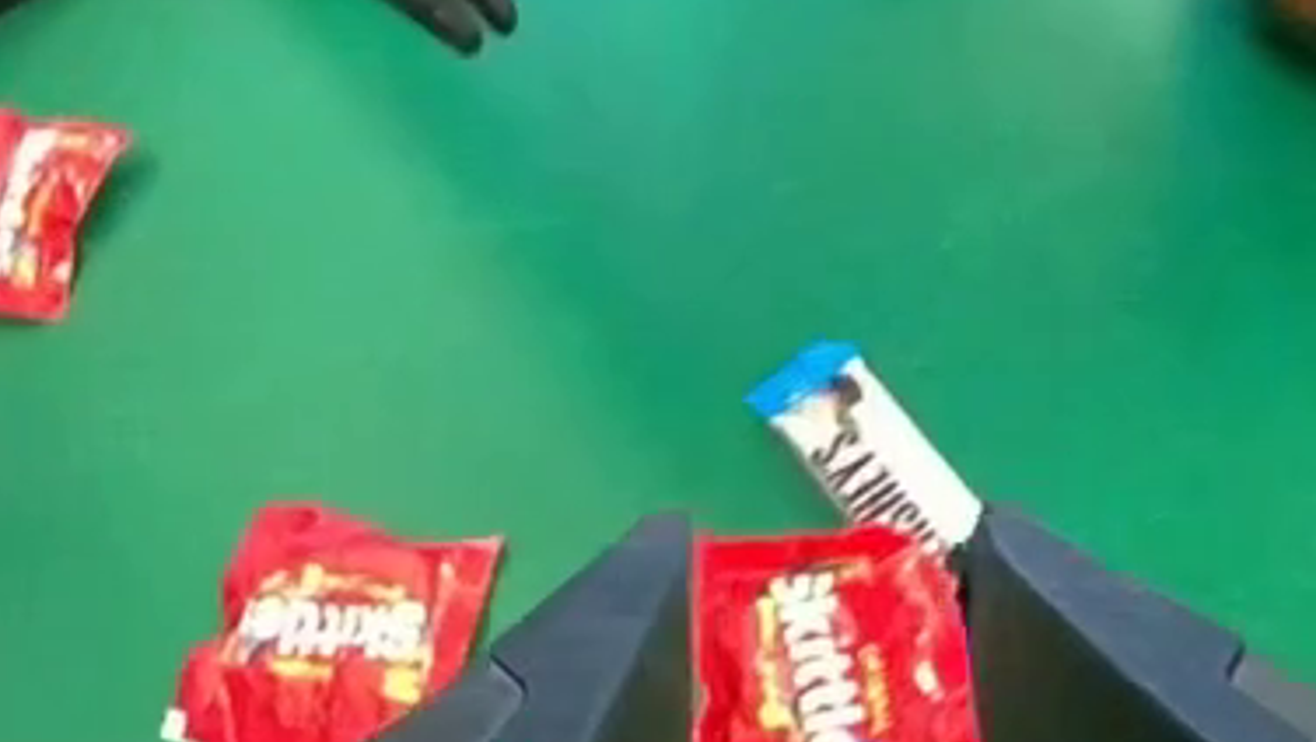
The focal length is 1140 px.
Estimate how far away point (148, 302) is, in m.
0.391
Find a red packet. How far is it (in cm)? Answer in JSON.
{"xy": [817, 712], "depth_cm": 26.0}
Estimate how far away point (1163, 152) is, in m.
0.333
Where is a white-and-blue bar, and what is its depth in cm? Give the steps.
Position in the image: (862, 460)
Opposite edges: (825, 493), (912, 422)
Size in the image = sqrt((912 - 825)**2 + (493 - 422)**2) = 112 px
Physical size ~ 3.0 cm
Distance from the camera = focal length * physical size / size in the image = 1140 * 3.0 / 112 = 30.5 cm
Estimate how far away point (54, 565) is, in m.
0.345
